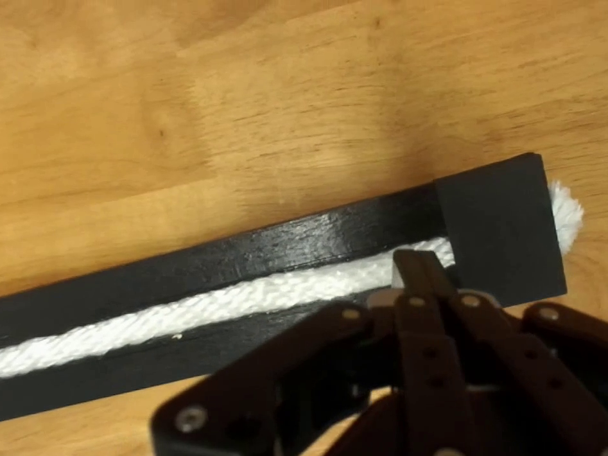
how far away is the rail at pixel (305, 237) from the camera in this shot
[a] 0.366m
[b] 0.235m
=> [b] 0.235m
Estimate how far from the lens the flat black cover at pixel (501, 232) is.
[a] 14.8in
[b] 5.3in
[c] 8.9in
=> [c] 8.9in
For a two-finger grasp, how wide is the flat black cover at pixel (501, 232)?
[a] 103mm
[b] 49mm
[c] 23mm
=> [b] 49mm
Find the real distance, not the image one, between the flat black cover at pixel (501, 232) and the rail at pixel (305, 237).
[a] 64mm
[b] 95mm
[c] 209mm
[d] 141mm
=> [b] 95mm
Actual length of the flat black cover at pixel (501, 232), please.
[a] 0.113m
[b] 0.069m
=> [b] 0.069m
